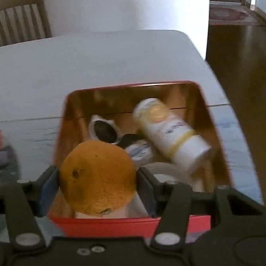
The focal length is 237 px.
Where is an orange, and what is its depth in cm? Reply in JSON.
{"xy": [99, 177], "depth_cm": 11.8}
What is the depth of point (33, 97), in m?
0.427
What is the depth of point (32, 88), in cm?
44.6
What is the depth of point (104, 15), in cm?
115.1
